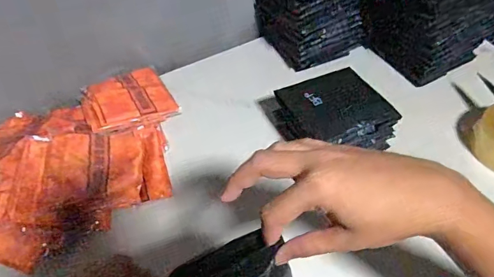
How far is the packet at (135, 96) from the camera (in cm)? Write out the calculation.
Endpoints: (83, 116), (168, 90)
True span ~ 14.6 cm
Span in the image = sqrt((168 - 83)**2 + (116 - 90)**2) = 89 px
Focal length ~ 410 px
Distance = focal length * true span / span in the image = 410 * 14.6 / 89 = 67.3 cm
